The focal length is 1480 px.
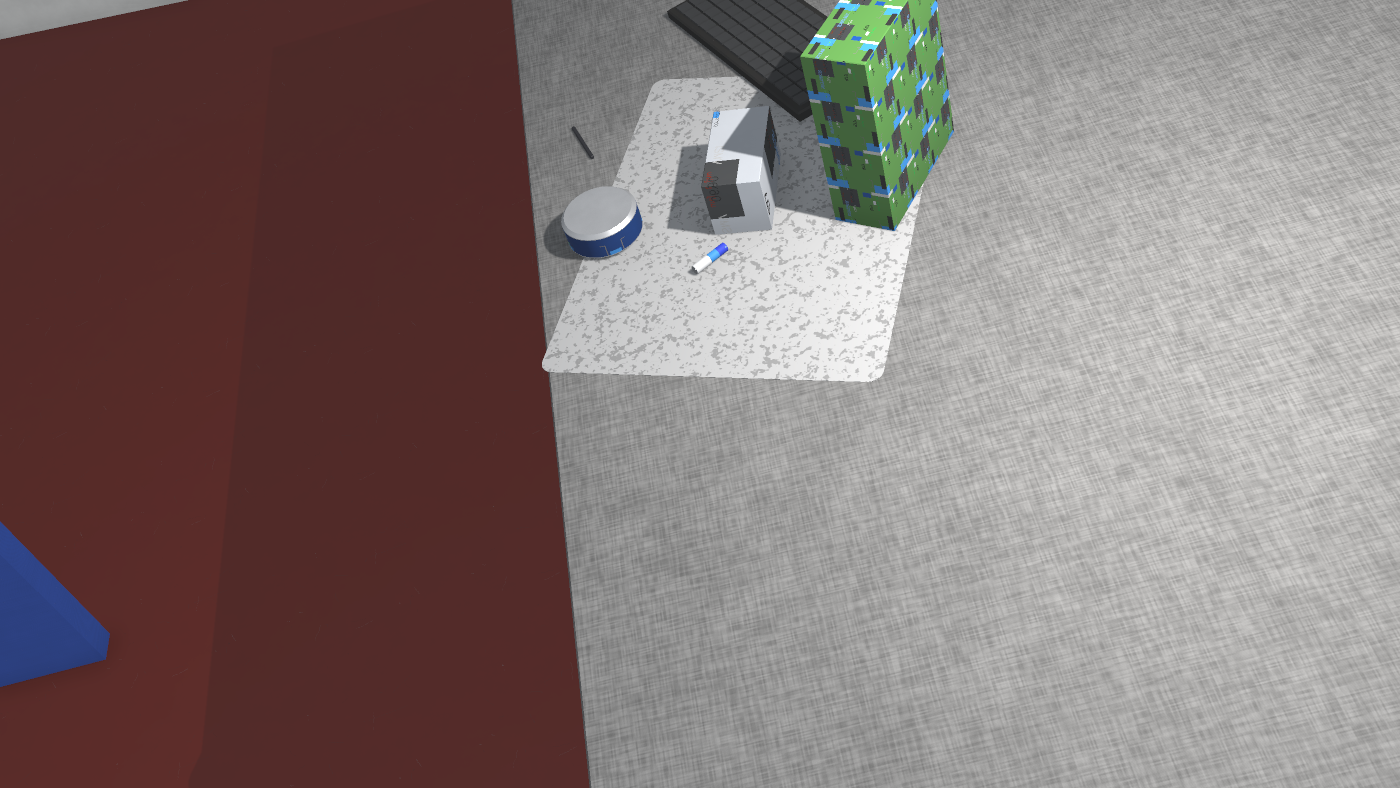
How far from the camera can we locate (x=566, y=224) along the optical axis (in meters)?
1.60

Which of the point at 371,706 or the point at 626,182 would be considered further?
the point at 371,706

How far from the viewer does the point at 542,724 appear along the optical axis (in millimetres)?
2324

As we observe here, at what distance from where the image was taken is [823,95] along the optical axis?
1.43m

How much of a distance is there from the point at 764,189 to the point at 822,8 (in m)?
0.38

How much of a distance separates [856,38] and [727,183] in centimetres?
21.3

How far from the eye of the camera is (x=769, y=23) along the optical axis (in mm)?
1792

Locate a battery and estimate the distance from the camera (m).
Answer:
(709, 258), 1.553 m

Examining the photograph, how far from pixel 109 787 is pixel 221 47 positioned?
2.18m

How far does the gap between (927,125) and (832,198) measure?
125mm

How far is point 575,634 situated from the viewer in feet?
4.23

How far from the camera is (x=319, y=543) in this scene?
2683mm

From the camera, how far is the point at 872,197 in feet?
4.94

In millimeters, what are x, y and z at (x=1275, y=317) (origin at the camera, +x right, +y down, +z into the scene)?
(522, -69, 1341)

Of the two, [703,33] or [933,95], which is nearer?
[933,95]

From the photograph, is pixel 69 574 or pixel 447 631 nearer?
pixel 447 631

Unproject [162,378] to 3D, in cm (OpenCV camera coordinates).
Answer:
(-112.3, -3.2, 308.8)

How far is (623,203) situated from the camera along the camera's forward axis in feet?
5.26
